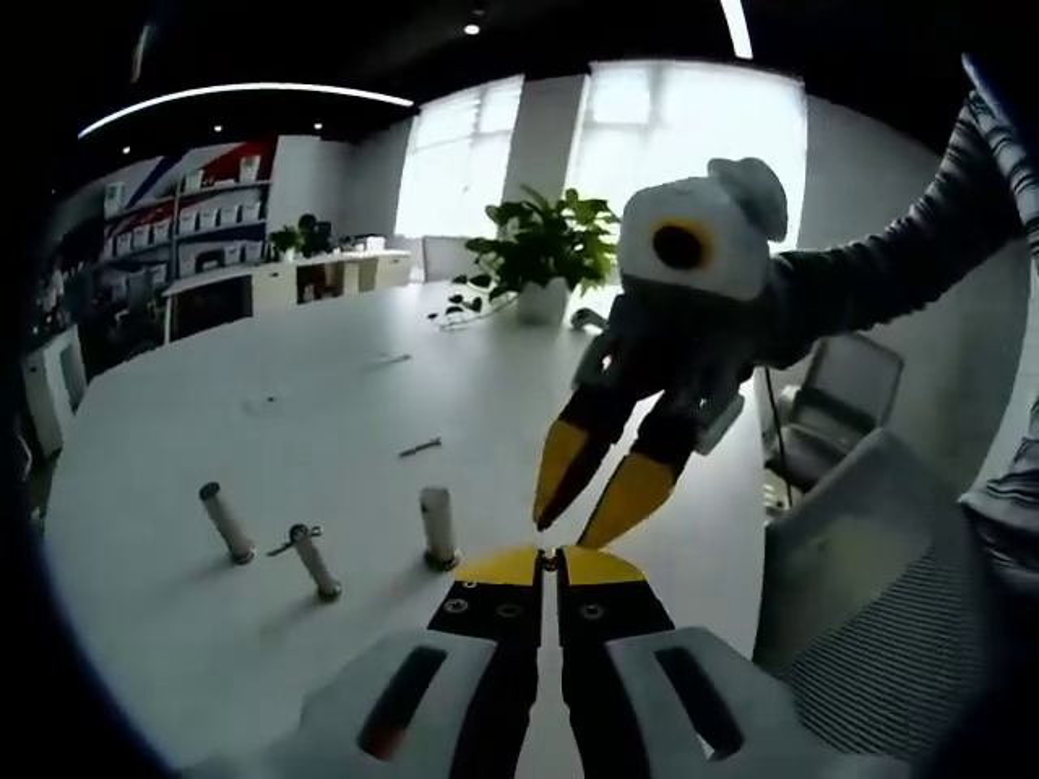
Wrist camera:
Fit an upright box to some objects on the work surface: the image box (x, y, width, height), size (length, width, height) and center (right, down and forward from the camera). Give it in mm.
metal cylinder: [289, 524, 54, 76], [17, 9, 65], [-129, 111, 167] mm
metal cylinder: [420, 487, 39, 84], [22, 16, 66], [-55, 97, 214] mm

